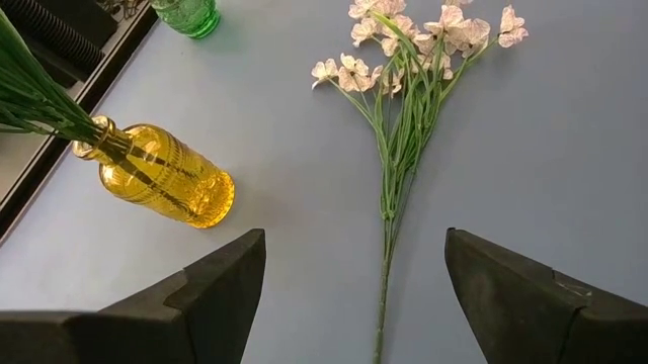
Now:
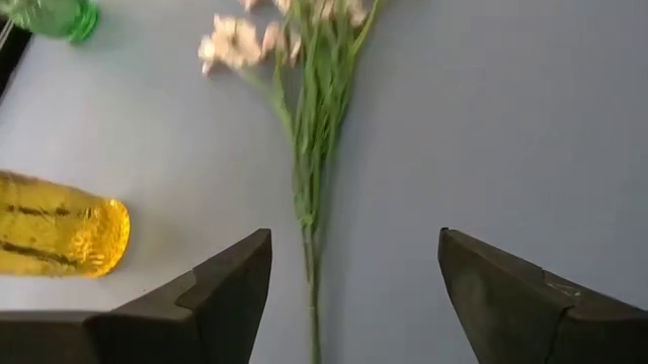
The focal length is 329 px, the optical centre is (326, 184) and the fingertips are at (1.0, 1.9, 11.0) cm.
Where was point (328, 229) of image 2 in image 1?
[403, 221]
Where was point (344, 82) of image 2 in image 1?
[432, 118]
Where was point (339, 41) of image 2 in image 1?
[433, 88]
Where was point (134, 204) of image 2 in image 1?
[239, 178]
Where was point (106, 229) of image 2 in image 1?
[219, 193]
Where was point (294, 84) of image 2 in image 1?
[391, 114]
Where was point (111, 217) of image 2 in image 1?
[223, 185]
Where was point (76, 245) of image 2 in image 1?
[198, 200]
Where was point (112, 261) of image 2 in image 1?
[217, 218]
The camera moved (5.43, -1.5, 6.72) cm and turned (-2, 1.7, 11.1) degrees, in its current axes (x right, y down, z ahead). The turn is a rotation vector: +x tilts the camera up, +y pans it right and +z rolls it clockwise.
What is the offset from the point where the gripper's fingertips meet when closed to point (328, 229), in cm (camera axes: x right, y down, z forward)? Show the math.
In image 1: (403, 221)
Lens distortion: small
Without the rotation = (403, 221) rotated by (2, -1.7, -11.1) degrees = (397, 195)
Parallax in x = 397 − 328 = 69 px
Pixels from centre = 397 − 326 = 71 px
Depth = (focal length × move right − pixels from centre × move ahead) / parallax = (329 × 5.43 − 71 × 6.72) / 69 = (1786.47 − 477.12) / 69 = 1309.35 / 69 = 19.0 cm
Right of the camera = (x − centre x) × depth / focal length = (328 − 326) × 19.0 / 329 = 0.1 cm
Down from the camera = (y − centre y) × depth / focal length = (229 − 184) × 19.0 / 329 = 2.6 cm
From the fingertips = (right, down, depth) − fingertips = (0.1, 2.6, 19.0) − (1.0, 1.9, 11.0) = (-0.9, 0.7, 8.0) cm
Between the fingers? no
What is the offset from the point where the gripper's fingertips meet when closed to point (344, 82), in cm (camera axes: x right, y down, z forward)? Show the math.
In image 1: (432, 118)
Lens distortion: small
Without the rotation = (432, 118) rotated by (2, -1.7, -11.1) degrees = (407, 88)
Parallax in x = 407 − 344 = 63 px
Pixels from centre = 407 − 326 = 81 px
Depth = (focal length × move right − pixels from centre × move ahead) / parallax = (329 × 5.43 − 81 × 6.72) / 63 = (1786.47 − 544.32) / 63 = 1242.15 / 63 = 19.7 cm
Right of the camera = (x − centre x) × depth / focal length = (344 − 326) × 19.7 / 329 = 1.1 cm
Down from the camera = (y − centre y) × depth / focal length = (82 − 184) × 19.7 / 329 = -6.1 cm
From the fingertips = (right, down, depth) − fingertips = (1.1, -6.1, 19.7) − (1.0, 1.9, 11.0) = (0.1, -8.0, 8.7) cm
Between the fingers? no
